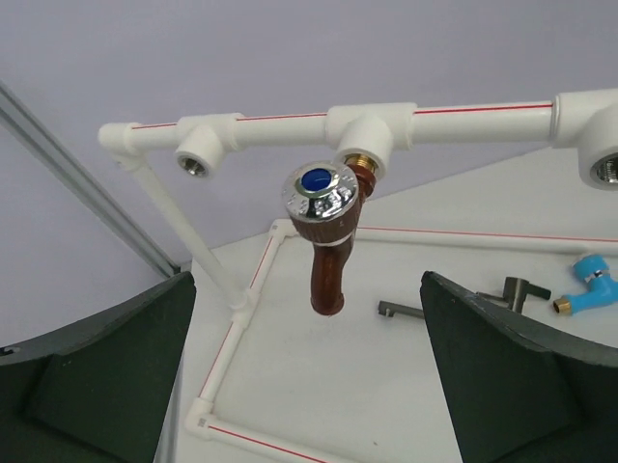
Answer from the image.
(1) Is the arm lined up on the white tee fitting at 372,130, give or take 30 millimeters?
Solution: no
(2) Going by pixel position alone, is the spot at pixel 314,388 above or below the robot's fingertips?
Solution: below
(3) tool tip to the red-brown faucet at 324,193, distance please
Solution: about 53 millimeters
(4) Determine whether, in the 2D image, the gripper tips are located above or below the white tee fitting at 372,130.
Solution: below
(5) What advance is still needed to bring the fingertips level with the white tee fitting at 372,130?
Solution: about 146 millimeters
